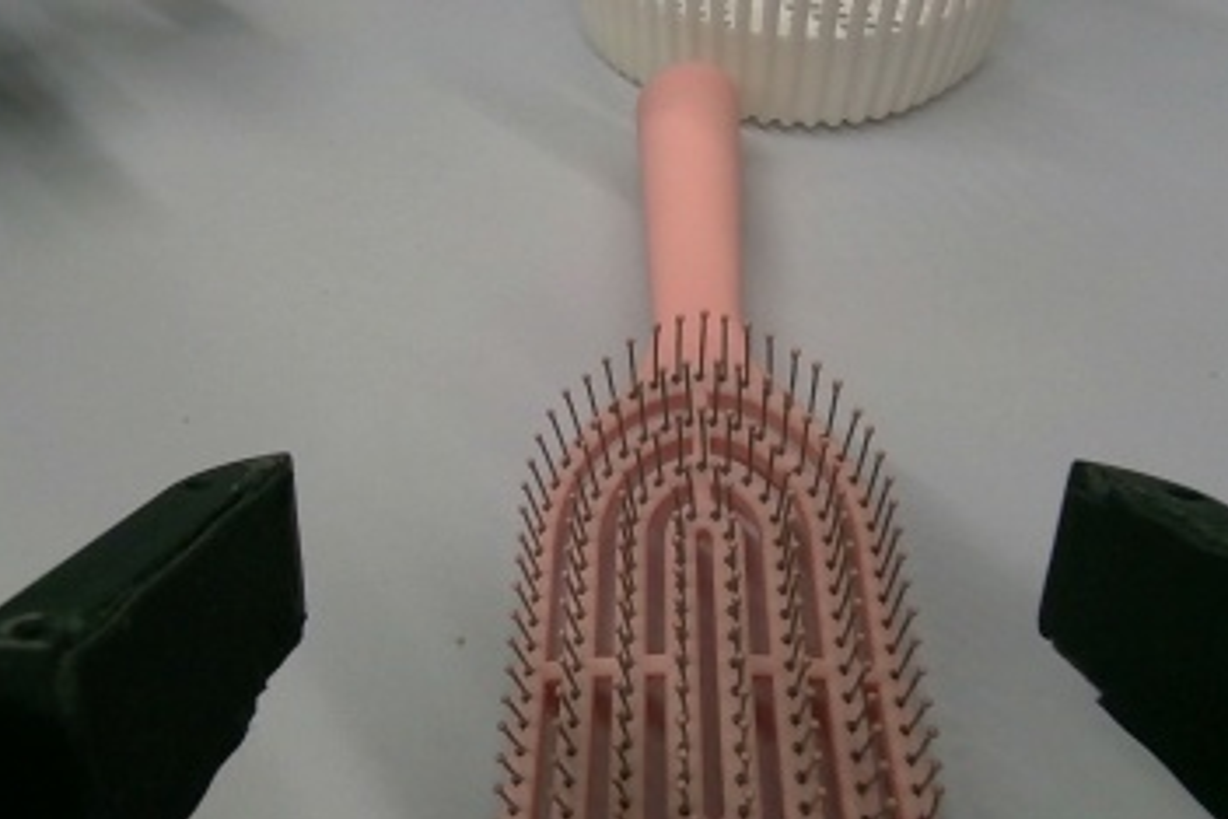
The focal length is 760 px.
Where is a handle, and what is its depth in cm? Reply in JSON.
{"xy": [690, 99], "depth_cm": 20.3}
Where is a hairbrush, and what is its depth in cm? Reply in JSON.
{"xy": [715, 701], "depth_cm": 13.2}
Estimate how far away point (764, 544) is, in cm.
14.4
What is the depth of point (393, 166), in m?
0.25
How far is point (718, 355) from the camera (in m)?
0.16
